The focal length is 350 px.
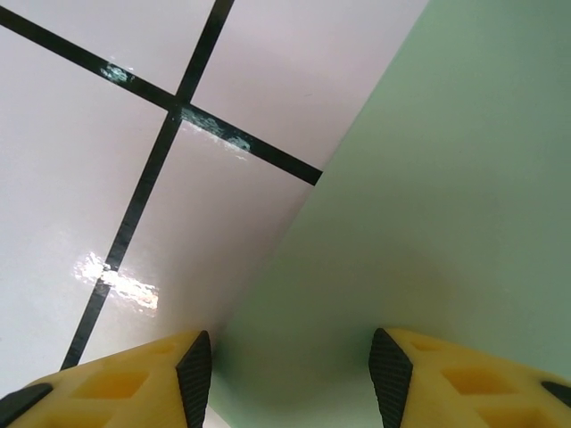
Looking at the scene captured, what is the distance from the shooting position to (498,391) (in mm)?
64

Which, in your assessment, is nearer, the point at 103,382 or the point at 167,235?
the point at 103,382

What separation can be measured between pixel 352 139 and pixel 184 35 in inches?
1.81

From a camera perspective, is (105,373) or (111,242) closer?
(105,373)

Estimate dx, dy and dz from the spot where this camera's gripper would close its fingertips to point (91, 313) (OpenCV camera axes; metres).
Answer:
(-0.055, -0.008, 0.002)

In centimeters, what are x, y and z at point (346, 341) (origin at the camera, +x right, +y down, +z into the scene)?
(1.6, 3.2, 9.3)

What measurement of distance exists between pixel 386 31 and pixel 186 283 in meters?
0.078

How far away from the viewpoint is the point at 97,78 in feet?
0.273

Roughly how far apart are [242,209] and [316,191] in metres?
0.019

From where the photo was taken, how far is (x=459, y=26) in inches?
3.06

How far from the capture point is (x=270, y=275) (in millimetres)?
90

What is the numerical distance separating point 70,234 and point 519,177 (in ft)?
0.370

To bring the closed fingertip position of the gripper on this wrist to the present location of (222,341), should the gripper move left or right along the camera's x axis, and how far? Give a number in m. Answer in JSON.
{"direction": "left", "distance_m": 0.019}

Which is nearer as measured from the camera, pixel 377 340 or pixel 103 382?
pixel 103 382

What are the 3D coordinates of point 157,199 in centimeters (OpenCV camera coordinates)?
(-3.2, -0.5, 8.8)

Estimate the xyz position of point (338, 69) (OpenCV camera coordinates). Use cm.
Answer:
(1.2, -3.4, 8.1)

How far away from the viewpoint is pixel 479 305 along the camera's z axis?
0.089 meters

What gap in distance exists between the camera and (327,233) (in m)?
0.088

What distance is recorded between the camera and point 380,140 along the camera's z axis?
83mm

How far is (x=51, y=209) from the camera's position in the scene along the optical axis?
9.0 centimetres

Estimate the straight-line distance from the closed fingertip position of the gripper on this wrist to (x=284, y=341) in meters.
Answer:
0.003

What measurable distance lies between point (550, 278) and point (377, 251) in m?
0.044

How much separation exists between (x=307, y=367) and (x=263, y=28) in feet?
0.280

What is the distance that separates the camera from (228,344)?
9.5cm
